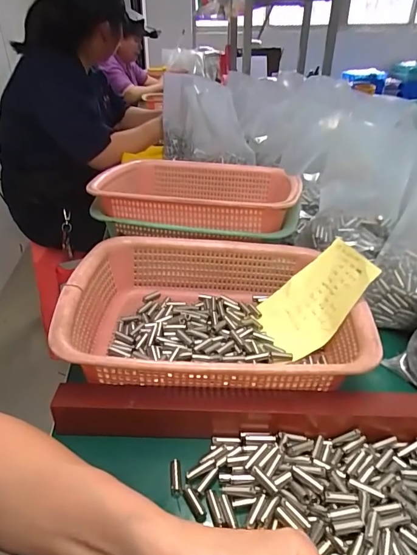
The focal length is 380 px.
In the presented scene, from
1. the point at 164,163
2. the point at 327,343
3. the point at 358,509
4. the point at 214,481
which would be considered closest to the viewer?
the point at 358,509

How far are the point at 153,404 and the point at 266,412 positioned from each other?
0.096 meters

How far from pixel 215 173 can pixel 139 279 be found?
0.275 metres

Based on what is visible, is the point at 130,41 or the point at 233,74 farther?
the point at 130,41

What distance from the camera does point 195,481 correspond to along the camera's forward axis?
30.2 centimetres

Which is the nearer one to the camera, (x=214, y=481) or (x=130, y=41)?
(x=214, y=481)

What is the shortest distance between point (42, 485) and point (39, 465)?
0.016 meters

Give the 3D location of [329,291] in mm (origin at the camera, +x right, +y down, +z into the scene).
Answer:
(138, 16, 439)

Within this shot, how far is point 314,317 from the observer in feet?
1.436

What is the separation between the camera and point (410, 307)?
44.3 cm

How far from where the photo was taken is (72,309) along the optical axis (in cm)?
36.2

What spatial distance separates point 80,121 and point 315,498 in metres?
1.002

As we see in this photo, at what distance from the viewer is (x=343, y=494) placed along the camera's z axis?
0.279 m

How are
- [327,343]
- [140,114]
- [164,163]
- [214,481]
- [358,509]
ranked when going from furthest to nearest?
1. [140,114]
2. [164,163]
3. [327,343]
4. [214,481]
5. [358,509]

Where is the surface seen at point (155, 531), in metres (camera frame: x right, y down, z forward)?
(-0.028, 0.137, 0.208)

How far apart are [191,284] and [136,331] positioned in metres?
0.116

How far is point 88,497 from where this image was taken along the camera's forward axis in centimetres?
23.1

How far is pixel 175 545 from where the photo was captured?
20.0cm

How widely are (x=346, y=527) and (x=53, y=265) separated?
1.213m

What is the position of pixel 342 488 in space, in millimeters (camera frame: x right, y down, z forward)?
(98, 155, 283)

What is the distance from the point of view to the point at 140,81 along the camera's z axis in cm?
202.8

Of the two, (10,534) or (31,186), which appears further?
(31,186)

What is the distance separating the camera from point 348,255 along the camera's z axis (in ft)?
1.447
